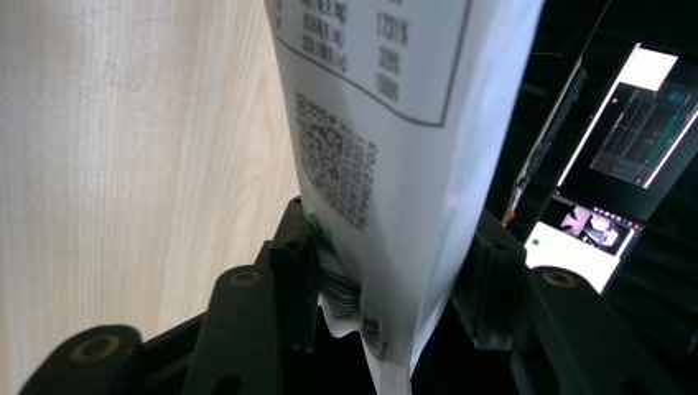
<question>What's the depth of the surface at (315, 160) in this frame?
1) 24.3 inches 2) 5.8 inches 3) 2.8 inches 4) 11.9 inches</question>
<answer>3) 2.8 inches</answer>
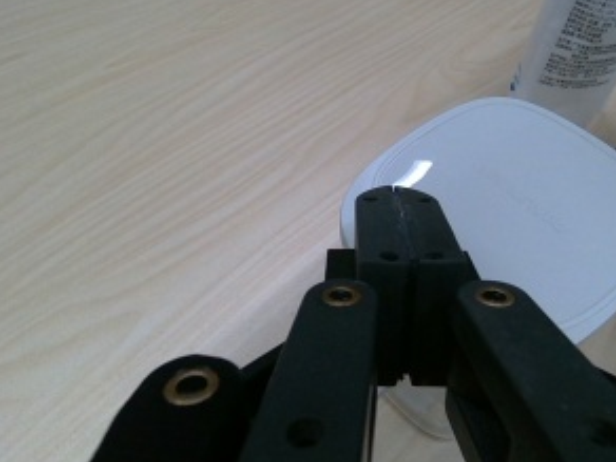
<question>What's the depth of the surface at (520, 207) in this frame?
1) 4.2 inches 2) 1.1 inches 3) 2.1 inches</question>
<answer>1) 4.2 inches</answer>
